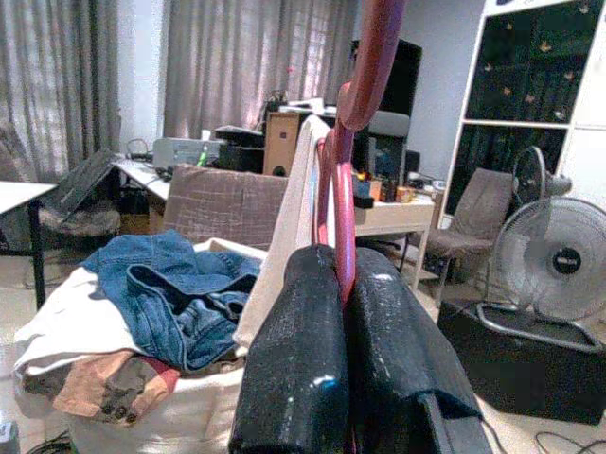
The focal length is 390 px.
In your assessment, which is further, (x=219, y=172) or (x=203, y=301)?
(x=219, y=172)

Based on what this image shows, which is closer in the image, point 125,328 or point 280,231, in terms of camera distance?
point 280,231

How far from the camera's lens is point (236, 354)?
490 mm

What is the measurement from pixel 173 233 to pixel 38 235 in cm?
87.9

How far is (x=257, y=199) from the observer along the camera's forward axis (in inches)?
36.51

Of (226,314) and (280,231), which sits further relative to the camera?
(226,314)

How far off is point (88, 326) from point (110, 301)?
5.8 cm

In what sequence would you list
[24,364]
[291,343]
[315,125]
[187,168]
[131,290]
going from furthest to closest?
[187,168] > [131,290] > [24,364] > [315,125] > [291,343]

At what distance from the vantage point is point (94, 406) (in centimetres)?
42.3

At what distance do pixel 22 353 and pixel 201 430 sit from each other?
0.235 meters

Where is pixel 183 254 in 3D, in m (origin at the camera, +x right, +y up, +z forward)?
(-0.210, -0.044, 0.654)

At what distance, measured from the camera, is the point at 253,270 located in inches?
26.16

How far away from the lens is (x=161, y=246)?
0.659m

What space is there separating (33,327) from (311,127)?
18.62 inches

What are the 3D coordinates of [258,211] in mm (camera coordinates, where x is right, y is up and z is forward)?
(-115, 44, 924)

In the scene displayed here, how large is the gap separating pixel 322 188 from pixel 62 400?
0.442 m

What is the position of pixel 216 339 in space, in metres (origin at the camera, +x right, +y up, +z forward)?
(-0.111, -0.137, 0.474)

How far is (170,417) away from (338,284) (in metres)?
0.481

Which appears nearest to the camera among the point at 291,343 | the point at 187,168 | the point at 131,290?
the point at 291,343

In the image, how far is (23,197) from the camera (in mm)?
1157

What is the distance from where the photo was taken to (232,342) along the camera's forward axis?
476mm

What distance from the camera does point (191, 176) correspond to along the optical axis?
3.026 feet

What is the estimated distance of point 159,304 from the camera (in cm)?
49.7
